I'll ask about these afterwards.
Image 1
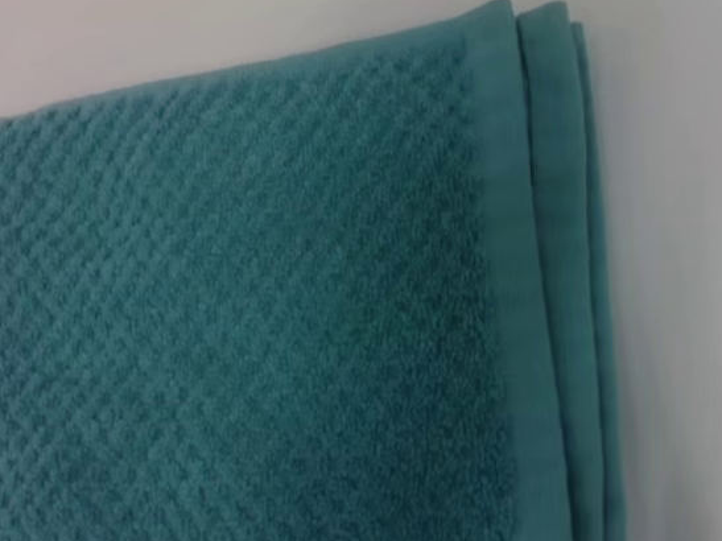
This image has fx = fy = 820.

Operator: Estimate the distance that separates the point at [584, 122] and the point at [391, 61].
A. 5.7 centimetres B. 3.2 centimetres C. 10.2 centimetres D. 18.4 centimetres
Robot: A
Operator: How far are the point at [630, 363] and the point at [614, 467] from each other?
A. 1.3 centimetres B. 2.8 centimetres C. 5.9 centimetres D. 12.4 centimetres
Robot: B
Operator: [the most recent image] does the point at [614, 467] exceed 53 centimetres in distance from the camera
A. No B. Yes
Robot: A
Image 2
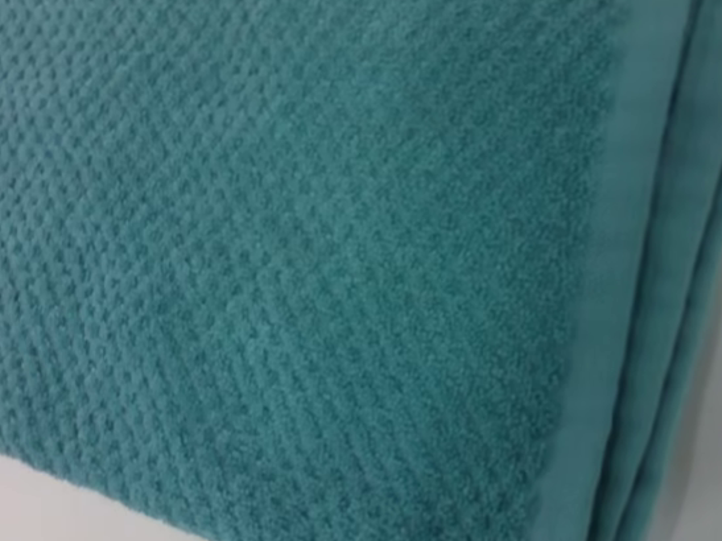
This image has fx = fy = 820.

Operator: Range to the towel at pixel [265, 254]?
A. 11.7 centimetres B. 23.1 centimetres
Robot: B
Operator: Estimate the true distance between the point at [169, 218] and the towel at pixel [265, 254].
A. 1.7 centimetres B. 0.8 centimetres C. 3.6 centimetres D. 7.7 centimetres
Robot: C
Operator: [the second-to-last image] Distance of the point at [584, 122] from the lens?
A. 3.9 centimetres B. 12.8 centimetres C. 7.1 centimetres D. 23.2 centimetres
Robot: D
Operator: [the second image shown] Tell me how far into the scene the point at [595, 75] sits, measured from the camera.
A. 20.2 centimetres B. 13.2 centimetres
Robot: A
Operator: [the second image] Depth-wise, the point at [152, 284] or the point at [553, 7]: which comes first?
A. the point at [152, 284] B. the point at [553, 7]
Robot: B
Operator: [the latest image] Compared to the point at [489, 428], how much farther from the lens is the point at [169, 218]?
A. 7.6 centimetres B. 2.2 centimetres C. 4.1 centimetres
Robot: C
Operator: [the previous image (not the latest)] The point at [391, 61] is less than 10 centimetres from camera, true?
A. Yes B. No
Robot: B
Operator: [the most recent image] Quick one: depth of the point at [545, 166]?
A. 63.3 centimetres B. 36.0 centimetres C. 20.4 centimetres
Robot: C
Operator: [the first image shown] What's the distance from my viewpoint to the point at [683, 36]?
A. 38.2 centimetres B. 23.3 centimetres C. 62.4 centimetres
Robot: B
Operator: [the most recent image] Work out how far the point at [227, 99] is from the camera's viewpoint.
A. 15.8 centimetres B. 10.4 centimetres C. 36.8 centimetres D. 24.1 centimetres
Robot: D
